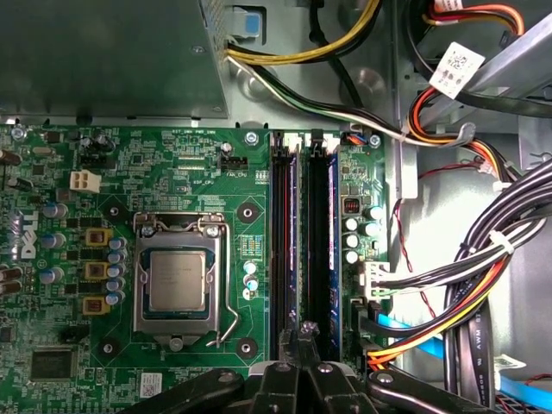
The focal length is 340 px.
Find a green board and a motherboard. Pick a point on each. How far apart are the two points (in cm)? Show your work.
Green board: at (166, 172), depth ≈ 19.6 cm
Motherboard: at (164, 250), depth ≈ 18.7 cm
Offset in the image plane ≈ 4.4 cm
Depth offset = 19.6 − 18.7 = 0.9 cm
Distance = √(offset in the image plane² + depth offset²) = √(4.4² + 0.9²) = 4.5 cm
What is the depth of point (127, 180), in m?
0.194
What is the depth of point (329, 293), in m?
0.179
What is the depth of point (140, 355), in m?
0.186
